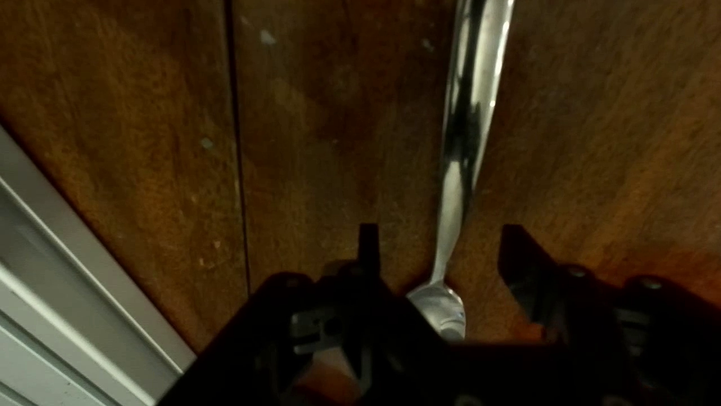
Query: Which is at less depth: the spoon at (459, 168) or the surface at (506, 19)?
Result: surface at (506, 19)
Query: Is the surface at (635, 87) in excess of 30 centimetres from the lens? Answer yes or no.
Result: No.
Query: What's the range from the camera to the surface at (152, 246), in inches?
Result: 7.4
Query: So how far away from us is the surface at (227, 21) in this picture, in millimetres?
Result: 126
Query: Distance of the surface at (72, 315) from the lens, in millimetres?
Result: 164
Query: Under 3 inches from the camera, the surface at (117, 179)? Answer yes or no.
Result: No.
